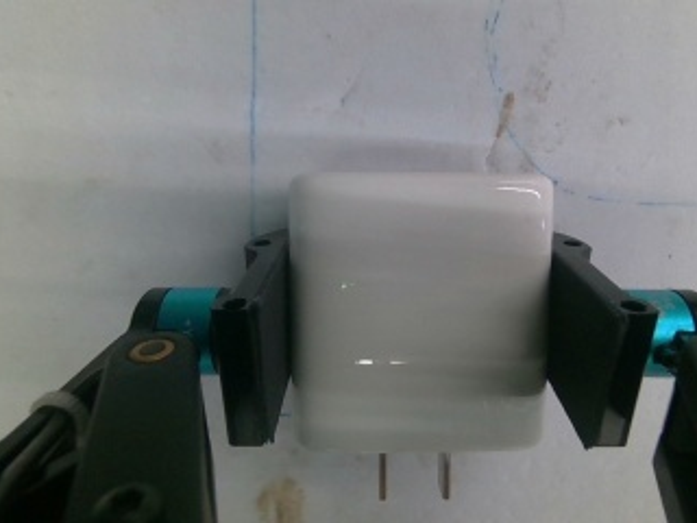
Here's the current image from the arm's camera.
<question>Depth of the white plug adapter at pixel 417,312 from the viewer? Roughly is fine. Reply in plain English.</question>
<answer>Along the camera's viewing axis, the white plug adapter at pixel 417,312 is 8 cm out.</answer>
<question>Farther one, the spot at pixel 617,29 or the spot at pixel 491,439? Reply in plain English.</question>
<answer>Of the spot at pixel 617,29 and the spot at pixel 491,439, the one with the larger depth is the spot at pixel 617,29.</answer>
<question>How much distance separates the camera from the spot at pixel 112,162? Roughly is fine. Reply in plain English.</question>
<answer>The z-distance from the camera to the spot at pixel 112,162 is 11 cm.</answer>
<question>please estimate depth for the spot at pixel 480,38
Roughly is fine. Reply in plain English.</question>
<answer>Relative to the camera, the spot at pixel 480,38 sits at a depth of 11 cm.</answer>
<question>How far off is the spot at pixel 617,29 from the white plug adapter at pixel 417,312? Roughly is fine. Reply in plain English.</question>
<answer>The distance from the white plug adapter at pixel 417,312 to the spot at pixel 617,29 is 8 cm.</answer>
